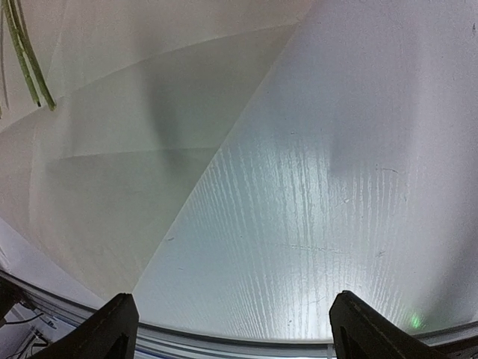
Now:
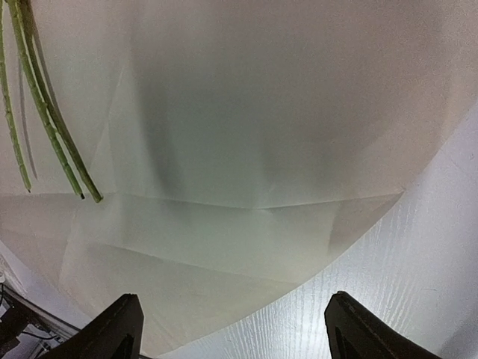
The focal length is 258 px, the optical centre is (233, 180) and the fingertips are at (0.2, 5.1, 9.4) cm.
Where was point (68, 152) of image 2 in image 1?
[31, 66]
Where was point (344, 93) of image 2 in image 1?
out of view
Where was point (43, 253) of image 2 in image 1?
[14, 193]
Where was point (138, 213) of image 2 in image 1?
[82, 108]
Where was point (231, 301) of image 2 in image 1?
[163, 192]
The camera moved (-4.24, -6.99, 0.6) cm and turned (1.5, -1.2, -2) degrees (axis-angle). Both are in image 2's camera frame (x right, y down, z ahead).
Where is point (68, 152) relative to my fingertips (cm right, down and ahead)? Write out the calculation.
In image 1: (31, 66)
Lens distortion: too large to triangulate
Depth ≈ 14.5 cm
Right of the camera ≈ -10.8 cm
Down from the camera ≈ -1.8 cm
Offset = (right, down, depth) - fingertips = (-10.8, -1.8, 14.5) - (0.2, 5.1, 9.4) = (-11.0, -6.9, 5.1) cm
If I closed now, would that point be between the fingertips? no
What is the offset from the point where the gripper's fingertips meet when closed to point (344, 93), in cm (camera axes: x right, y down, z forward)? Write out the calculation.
In image 1: out of view, so can't triangulate
Depth ≈ 9.1 cm
Right of the camera ≈ 4.4 cm
Down from the camera ≈ -3.4 cm
Offset = (right, down, depth) - fingertips = (4.4, -3.4, 9.1) - (0.2, 5.1, 9.4) = (4.2, -8.5, -0.3) cm
If I closed now, would that point be between the fingertips? no
